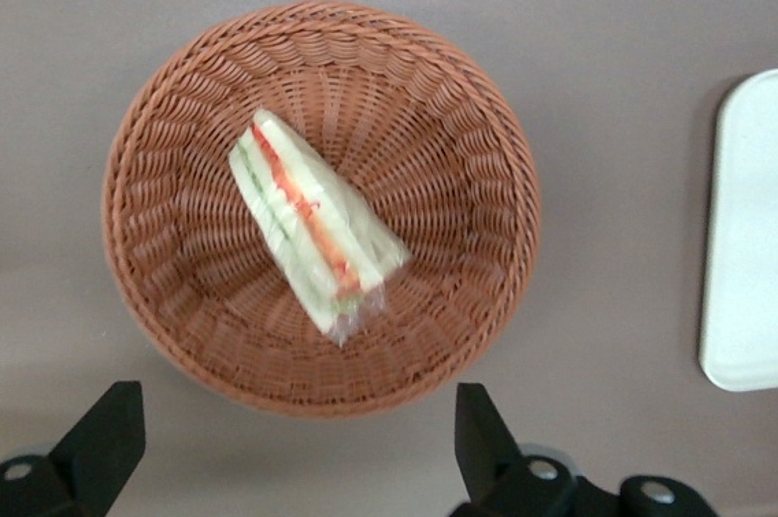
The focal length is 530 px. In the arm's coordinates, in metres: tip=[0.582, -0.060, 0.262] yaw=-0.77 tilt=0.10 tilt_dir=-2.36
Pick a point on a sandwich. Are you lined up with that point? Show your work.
Sandwich: at (314, 229)
Spot straight below the gripper: (320, 246)
Offset right in the image ~ -0.004 m
Offset up in the image ~ 0.007 m
Image right, in the arm's axes = (cos(yaw), sin(yaw)) = (cos(-0.77), sin(-0.77)) = (0.718, -0.696)
Image up, in the arm's axes = (-sin(yaw), cos(yaw)) = (0.696, 0.718)
Move = offset right * image right + offset up * image up = -0.004 * (0.718, -0.696) + 0.007 * (0.696, 0.718) = (0.002, 0.008) m
Target = tip + move = (0.582, -0.060) + (0.002, 0.008) = (0.584, -0.052) m
Distance to move = sqrt(0.002**2 + 0.008**2) = 0.008 m
Lined up (within 0.02 m)? 0.008 < 0.02, so yes
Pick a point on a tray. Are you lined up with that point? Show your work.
Tray: at (740, 241)
Spot straight below the gripper: (320, 246)
Offset right in the image ~ 0.326 m
Offset up in the image ~ -0.038 m
Image right, in the arm's axes = (cos(yaw), sin(yaw)) = (cos(-0.77), sin(-0.77)) = (0.718, -0.696)
Image up, in the arm's axes = (-sin(yaw), cos(yaw)) = (0.696, 0.718)
Move = offset right * image right + offset up * image up = 0.326 * (0.718, -0.696) + (-0.038) * (0.696, 0.718) = (0.208, -0.254) m
Target = tip + move = (0.582, -0.060) + (0.208, -0.254) = (0.790, -0.314) m
Distance to move = sqrt(0.208**2 + (-0.254)**2) = 0.328 m
Lined up (within 0.02 m)? 0.328 >= 0.02, so no
